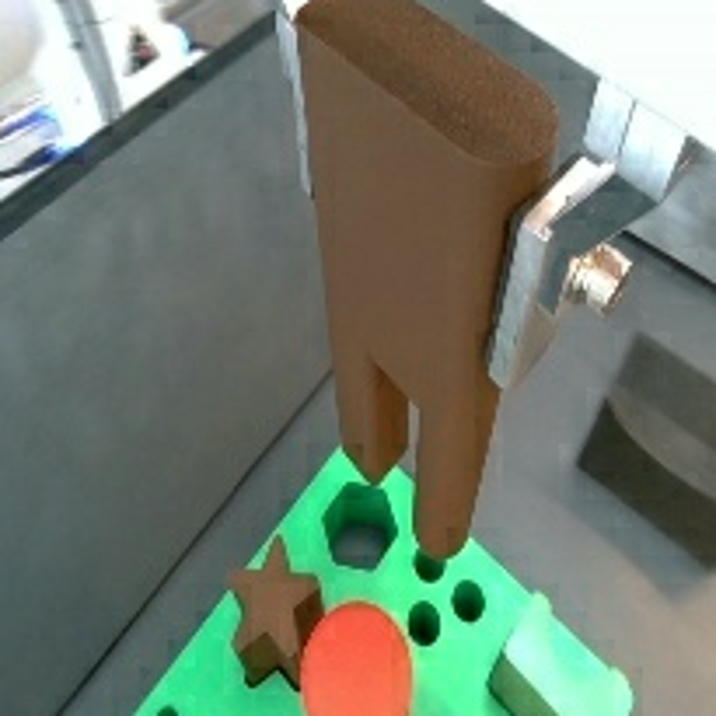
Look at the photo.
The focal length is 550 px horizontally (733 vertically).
How far from the camera would you say the board near column 207, row 700 is? Roughly is fine.
Answer: Maybe 33 cm.
Which has the lower depth value, point column 689, row 256 or point column 351, row 658?
Answer: That would be point column 351, row 658.
If I'm looking through this camera, how far away is point column 326, row 710? Roughly is fine.
Answer: 24 cm, roughly.
For my depth test, please say which of point column 162, row 543 and point column 518, row 344 is the farther object.
Answer: I'd go with point column 162, row 543.
Measured from the camera, is point column 71, row 239 farther than point column 284, row 214?
Answer: nope
How distant is the board near column 207, row 700 from point column 351, row 658? Roughly is fine.
Answer: Somewhere around 14 cm.
